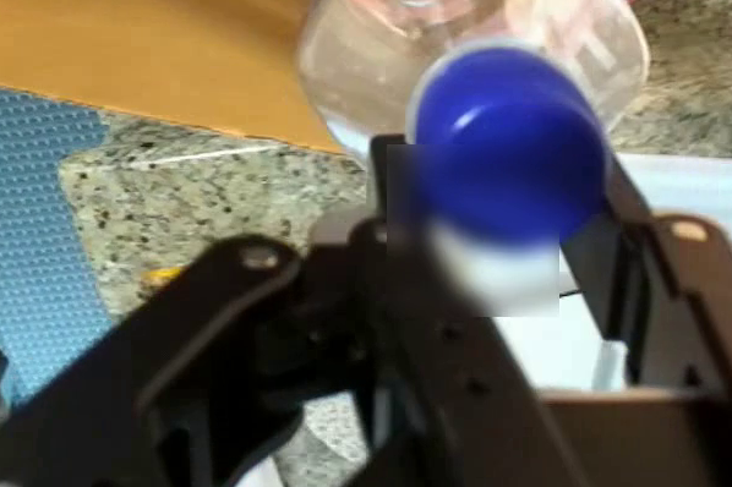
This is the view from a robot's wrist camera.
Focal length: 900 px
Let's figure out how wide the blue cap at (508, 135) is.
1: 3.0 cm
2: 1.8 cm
1
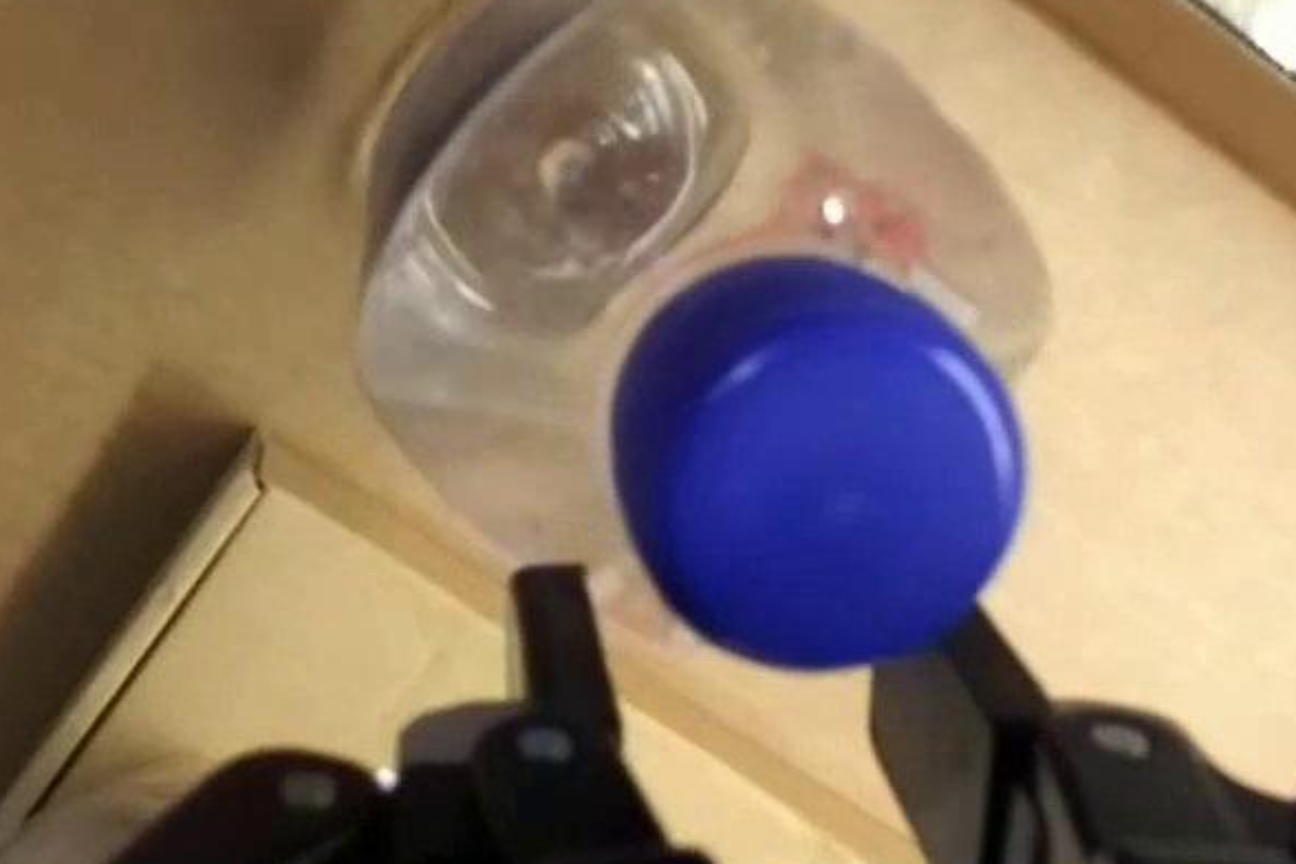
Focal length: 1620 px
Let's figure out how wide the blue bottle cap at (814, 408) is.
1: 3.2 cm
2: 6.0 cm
1
